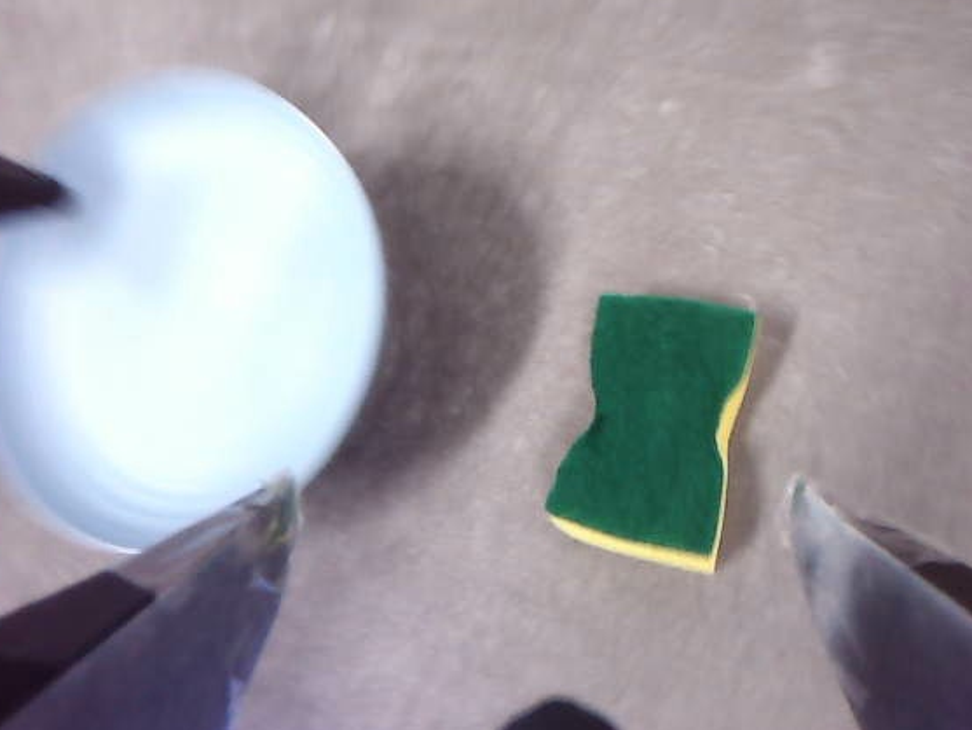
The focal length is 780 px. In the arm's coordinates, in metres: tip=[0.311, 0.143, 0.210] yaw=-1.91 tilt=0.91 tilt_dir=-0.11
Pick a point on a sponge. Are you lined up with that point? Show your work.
Sponge: pixel (655, 426)
Going straight down, the gripper lands at: (682, 658)
Offset right in the picture ~ 0.000 m
Offset up in the picture ~ 0.079 m
Picture right, in the arm's axes = (cos(yaw), sin(yaw)) = (cos(-1.91), sin(-1.91)) = (-0.333, -0.943)
Picture up, in the arm's axes = (-sin(yaw), cos(yaw)) = (0.943, -0.333)
Move = offset right * picture right + offset up * picture up = 0.000 * (-0.333, -0.943) + 0.079 * (0.943, -0.333) = (0.074, -0.026) m
Target = tip + move = (0.311, 0.143) + (0.074, -0.026) = (0.385, 0.117) m
Distance to move = sqrt(0.074**2 + (-0.026)**2) = 0.078 m
Lined up (within 0.02 m)? 0.078 >= 0.02, so no
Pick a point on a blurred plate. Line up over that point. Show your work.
Blurred plate: pixel (175, 308)
Going straight down, the gripper lands at: (682, 658)
Offset right in the picture ~ -0.214 m
Offset up in the picture ~ 0.148 m
Picture right, in the arm's axes = (cos(yaw), sin(yaw)) = (cos(-1.91), sin(-1.91)) = (-0.333, -0.943)
Picture up, in the arm's axes = (-sin(yaw), cos(yaw)) = (0.943, -0.333)
Move = offset right * picture right + offset up * picture up = -0.214 * (-0.333, -0.943) + 0.148 * (0.943, -0.333) = (0.211, 0.153) m
Target = tip + move = (0.311, 0.143) + (0.211, 0.153) = (0.522, 0.296) m
Distance to move = sqrt(0.211**2 + 0.153**2) = 0.261 m
Lined up before moving (within 0.02 m)? 0.261 >= 0.02, so no
